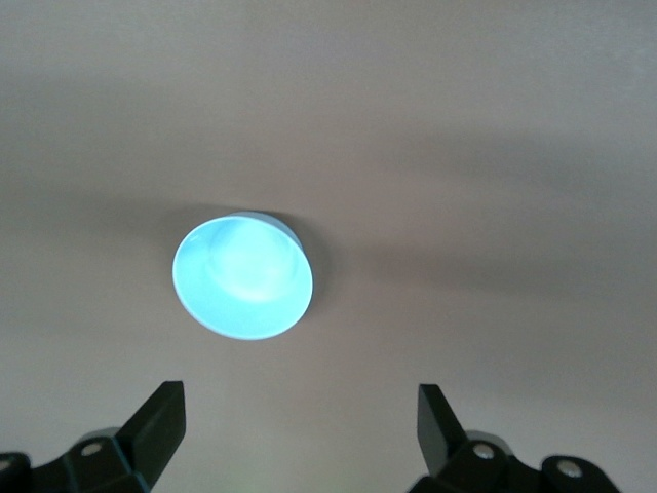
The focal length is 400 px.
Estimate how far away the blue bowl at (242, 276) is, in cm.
36.5
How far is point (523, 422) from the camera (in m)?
0.452
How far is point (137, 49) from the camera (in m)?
0.307
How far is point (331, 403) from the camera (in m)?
0.453
